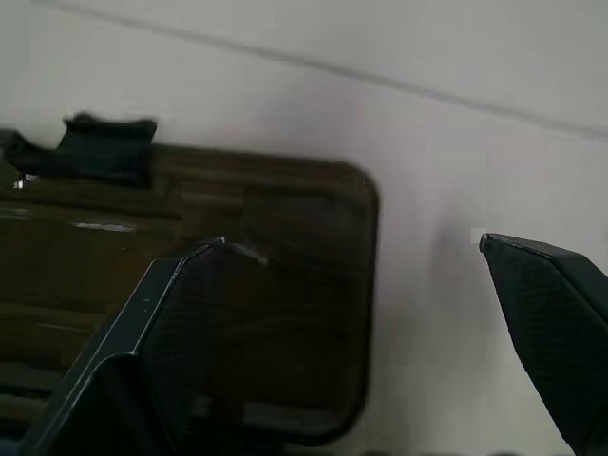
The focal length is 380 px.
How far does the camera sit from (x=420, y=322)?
4.24 inches

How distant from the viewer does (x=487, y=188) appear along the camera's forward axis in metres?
0.13

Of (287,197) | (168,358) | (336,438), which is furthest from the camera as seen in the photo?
(287,197)

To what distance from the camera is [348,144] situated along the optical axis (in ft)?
0.47

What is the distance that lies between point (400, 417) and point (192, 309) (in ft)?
0.20

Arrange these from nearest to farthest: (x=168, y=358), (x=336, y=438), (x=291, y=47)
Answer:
(x=168, y=358), (x=336, y=438), (x=291, y=47)

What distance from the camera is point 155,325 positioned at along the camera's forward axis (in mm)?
61

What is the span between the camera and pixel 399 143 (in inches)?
5.65

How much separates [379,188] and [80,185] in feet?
0.33

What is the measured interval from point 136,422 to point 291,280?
0.06 m

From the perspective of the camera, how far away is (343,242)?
11.4cm

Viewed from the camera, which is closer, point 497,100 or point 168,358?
point 168,358

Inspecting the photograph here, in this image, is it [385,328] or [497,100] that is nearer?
[385,328]

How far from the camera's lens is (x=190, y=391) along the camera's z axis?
0.07 metres

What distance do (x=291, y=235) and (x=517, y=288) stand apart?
0.06m

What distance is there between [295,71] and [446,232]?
0.09 meters

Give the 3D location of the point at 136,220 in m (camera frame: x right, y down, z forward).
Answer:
(-0.053, -0.002, 0.120)

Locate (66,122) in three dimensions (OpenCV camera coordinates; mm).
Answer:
(-92, -41, 144)

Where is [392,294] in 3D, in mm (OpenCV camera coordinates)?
(27, 20, 113)

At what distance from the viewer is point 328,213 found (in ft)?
0.39

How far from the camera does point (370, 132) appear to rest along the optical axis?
146mm

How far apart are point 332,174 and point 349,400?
2.70 inches
